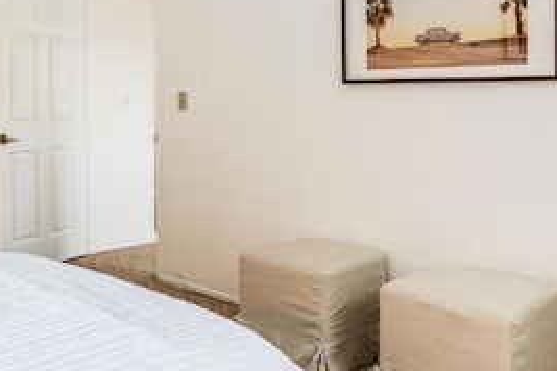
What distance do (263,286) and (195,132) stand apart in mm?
1224

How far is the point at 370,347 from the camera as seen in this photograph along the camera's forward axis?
10.6 ft

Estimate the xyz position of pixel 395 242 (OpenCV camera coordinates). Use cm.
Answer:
(50, 25, 329)

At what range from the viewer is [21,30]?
4130 millimetres

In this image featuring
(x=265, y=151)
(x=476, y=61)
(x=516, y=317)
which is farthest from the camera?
(x=265, y=151)

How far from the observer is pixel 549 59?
280 centimetres

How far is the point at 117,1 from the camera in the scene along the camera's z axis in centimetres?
483

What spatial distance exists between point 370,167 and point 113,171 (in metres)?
2.29

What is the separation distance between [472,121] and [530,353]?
3.07 feet

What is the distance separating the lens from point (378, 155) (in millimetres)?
3313

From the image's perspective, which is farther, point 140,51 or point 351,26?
point 140,51

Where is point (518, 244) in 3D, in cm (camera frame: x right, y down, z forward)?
(91, 22, 296)

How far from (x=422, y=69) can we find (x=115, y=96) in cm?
254

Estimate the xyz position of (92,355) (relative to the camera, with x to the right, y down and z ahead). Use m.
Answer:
(-0.38, 0.35, 1.37)

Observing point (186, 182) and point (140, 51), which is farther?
point (140, 51)

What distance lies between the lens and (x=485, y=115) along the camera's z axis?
2.99 m

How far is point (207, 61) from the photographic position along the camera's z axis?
154 inches

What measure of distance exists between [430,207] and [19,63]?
265cm

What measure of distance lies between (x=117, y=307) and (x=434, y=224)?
5.84 ft

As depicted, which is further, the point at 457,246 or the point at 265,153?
the point at 265,153

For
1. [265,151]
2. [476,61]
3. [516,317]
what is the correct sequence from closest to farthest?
[516,317], [476,61], [265,151]

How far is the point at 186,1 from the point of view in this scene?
156 inches

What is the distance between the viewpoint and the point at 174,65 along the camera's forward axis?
409 cm
